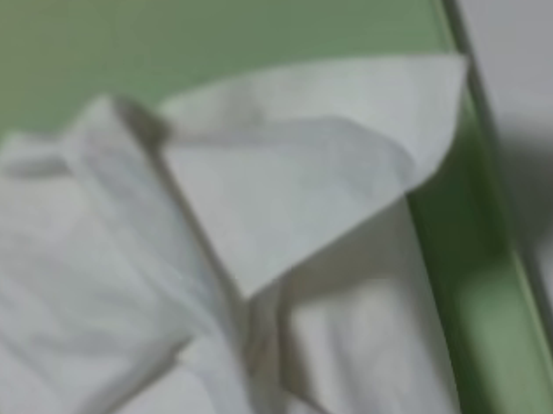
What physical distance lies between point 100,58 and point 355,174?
18.2 centimetres

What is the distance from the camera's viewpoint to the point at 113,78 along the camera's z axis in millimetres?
469

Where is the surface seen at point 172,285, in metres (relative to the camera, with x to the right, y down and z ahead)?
(-0.034, 0.025, 0.344)

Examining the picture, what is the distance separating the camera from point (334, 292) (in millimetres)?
370

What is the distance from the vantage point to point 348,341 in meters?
0.37

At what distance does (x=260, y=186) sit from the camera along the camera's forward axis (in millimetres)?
344

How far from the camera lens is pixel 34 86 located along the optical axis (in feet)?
1.58

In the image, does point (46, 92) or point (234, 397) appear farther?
point (46, 92)

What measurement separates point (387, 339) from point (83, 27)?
0.21m

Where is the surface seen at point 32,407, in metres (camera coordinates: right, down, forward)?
(-0.090, 0.074, 0.391)

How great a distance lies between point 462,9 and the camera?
0.41m

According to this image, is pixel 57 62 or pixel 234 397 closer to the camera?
pixel 234 397

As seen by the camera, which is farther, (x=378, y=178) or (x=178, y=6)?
(x=178, y=6)

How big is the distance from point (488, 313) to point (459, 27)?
110mm

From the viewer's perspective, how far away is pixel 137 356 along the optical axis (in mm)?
378

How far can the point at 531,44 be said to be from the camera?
39.9 centimetres

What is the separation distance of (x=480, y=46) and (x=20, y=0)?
21.4cm

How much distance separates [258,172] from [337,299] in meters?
0.06

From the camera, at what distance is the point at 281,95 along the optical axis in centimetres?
37.3

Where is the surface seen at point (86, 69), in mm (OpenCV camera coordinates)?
(-83, -60, 475)

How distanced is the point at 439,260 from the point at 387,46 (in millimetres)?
88
